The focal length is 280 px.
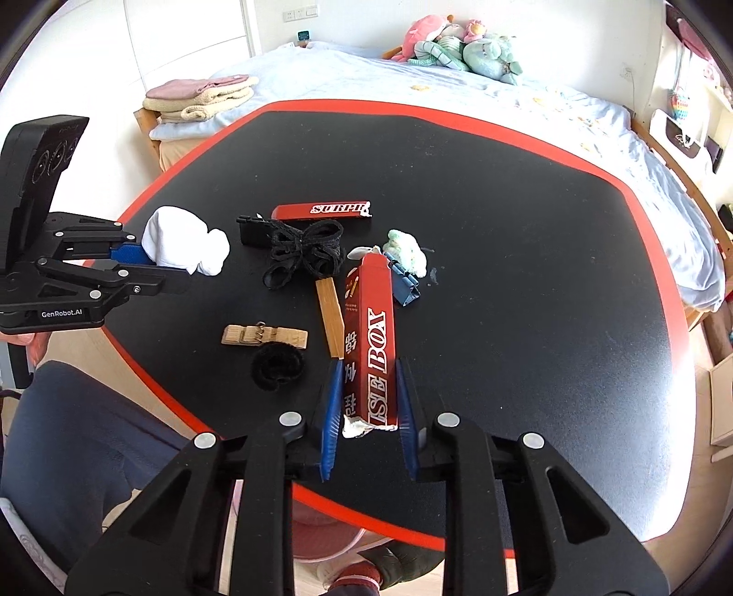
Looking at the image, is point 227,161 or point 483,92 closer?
point 227,161

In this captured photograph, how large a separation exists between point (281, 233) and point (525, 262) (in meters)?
0.185

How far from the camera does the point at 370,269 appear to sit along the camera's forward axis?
0.136 m

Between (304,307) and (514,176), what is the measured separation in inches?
10.62

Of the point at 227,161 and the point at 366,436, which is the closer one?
the point at 366,436

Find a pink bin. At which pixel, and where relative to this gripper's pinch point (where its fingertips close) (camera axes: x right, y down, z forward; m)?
[330,537], offset (-0.061, 0.372, 0.220)

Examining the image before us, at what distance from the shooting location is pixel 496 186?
256mm

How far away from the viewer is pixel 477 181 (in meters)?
0.261

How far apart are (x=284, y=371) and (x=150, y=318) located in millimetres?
142

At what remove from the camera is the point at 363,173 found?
0.893 feet

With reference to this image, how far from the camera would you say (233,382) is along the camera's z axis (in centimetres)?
15.6

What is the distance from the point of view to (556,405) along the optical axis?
0.444ft

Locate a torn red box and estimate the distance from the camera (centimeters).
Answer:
[374, 339], 11.8 centimeters

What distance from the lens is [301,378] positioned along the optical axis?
157 millimetres

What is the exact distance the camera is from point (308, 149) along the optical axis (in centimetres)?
31.2

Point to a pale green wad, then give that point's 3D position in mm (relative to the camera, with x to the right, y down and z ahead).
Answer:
(406, 252), at (27, -29, 185)

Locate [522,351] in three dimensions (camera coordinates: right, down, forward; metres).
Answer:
(0.100, 0.035, 0.158)

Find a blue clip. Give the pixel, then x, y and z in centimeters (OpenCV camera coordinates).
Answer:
[403,284], at (2.4, -0.8, 17.4)

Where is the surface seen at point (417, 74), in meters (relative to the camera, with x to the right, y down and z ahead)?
(0.192, -0.832, 0.802)

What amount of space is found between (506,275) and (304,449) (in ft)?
0.599

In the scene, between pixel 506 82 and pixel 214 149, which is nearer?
pixel 214 149
